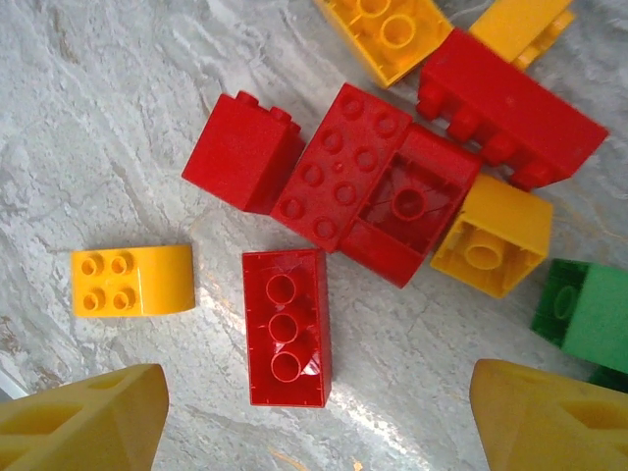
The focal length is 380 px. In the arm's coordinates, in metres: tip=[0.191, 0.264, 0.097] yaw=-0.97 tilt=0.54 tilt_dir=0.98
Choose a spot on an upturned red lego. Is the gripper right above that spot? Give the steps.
Upturned red lego: at (287, 326)
Where the gripper would land: (357, 323)
Gap right in the image ≈ -0.028 m
Gap up in the image ≈ 0.002 m
Image right, in the arm's axes = (cos(yaw), sin(yaw)) = (cos(-0.97), sin(-0.97)) = (0.565, -0.825)
Image up, in the arm's axes = (-sin(yaw), cos(yaw)) = (0.825, 0.565)
Move = gap right · image right + gap up · image up = -0.028 · (0.565, -0.825) + 0.002 · (0.825, 0.565) = (-0.014, 0.024) m
Target = tip + move = (0.191, 0.264) + (-0.014, 0.024) = (0.177, 0.288) m
Distance to move = √((-0.014)² + 0.024²) = 0.028 m
Lined up (within 0.02 m)? 0.028 ≥ 0.02, so no
